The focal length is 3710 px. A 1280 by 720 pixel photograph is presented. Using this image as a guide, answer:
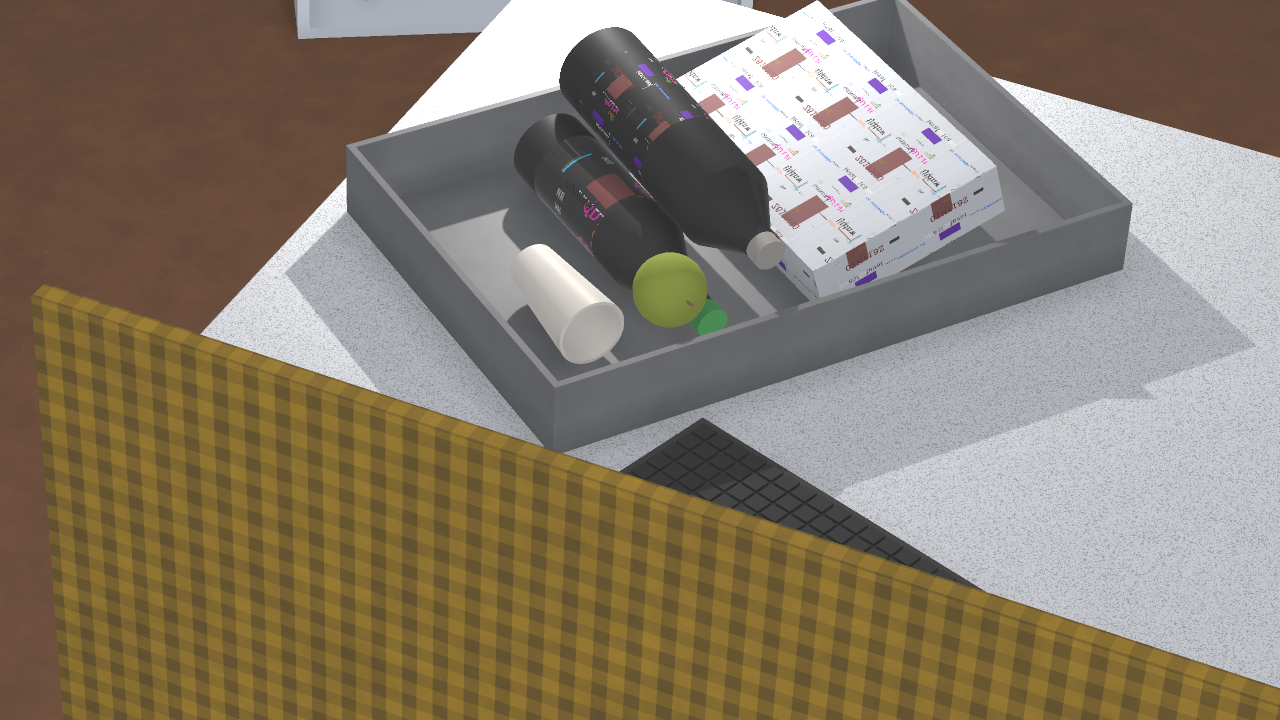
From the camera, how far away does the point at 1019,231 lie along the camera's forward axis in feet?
11.356

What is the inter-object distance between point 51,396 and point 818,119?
796mm

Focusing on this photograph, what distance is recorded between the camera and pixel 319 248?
340.1 cm

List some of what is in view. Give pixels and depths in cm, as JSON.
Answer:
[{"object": "cup", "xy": [567, 304], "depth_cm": 324.7}]

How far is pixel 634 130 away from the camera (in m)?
3.352

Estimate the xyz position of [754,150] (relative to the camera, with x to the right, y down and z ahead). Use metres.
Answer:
(0.106, -0.194, 3.430)

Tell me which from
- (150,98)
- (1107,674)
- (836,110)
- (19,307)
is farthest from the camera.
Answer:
(150,98)

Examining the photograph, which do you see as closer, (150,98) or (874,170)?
(874,170)

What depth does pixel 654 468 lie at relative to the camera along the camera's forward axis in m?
3.150

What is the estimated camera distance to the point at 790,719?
114.16 inches

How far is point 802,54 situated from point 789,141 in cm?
11.8

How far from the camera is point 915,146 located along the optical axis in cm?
338.9

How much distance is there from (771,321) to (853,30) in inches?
20.36

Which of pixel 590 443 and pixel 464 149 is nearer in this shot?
pixel 590 443

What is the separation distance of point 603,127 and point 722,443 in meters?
0.372

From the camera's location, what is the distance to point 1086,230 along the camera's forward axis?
3368 mm

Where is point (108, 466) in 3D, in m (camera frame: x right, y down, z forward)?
(-0.441, 0.088, 3.077)

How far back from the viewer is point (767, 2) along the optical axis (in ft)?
17.390
